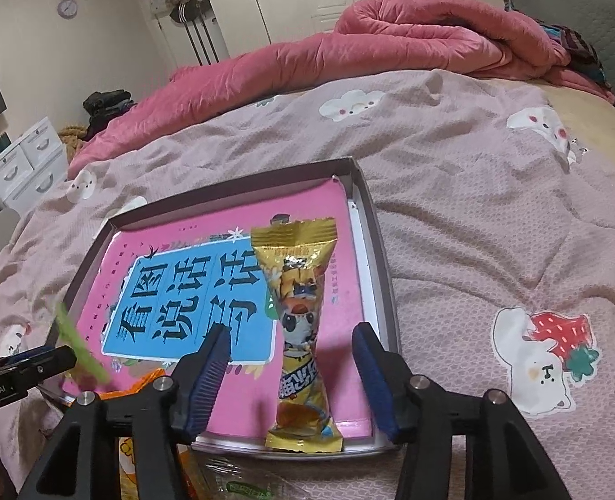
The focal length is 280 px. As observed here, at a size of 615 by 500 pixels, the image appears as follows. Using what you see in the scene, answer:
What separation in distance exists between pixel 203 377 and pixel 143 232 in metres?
0.265

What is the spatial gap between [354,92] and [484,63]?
0.496 m

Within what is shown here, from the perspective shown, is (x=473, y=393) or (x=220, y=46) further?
(x=220, y=46)

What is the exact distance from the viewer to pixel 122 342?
186 millimetres

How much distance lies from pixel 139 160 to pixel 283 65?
1.262 ft

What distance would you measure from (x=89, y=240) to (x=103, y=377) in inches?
9.77

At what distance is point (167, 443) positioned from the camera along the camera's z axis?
4.8cm

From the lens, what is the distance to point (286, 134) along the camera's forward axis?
340 millimetres

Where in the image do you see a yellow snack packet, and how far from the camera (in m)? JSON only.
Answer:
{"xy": [301, 338], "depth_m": 0.102}

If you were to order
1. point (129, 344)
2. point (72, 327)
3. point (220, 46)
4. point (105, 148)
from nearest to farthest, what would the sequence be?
point (72, 327)
point (129, 344)
point (105, 148)
point (220, 46)

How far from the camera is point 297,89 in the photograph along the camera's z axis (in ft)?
1.917

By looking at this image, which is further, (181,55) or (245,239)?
(181,55)

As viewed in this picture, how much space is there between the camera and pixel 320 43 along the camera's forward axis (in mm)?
524

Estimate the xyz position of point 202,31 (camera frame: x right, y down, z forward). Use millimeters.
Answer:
(-1121, -2449, 2180)

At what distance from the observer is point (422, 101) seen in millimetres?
324

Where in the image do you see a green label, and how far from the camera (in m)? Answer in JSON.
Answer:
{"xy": [247, 491], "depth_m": 0.090}

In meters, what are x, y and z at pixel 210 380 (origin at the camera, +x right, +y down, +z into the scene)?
(-0.034, 0.047, 0.087)

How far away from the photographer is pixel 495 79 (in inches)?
19.76

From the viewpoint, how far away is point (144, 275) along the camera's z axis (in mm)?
237

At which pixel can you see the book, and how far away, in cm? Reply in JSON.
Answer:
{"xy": [188, 302], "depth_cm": 20.1}
